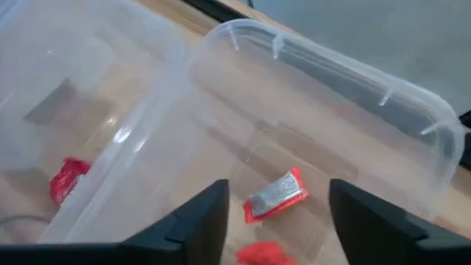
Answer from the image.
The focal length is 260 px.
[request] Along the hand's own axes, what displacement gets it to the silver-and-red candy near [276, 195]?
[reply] right 0.010 m; down 0.108 m; forward 0.171 m
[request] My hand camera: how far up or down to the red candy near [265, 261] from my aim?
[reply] down 0.163 m
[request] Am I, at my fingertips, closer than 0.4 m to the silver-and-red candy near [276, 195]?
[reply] yes
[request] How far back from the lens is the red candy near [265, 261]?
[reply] 0.285 m
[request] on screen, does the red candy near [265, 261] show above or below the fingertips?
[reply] below
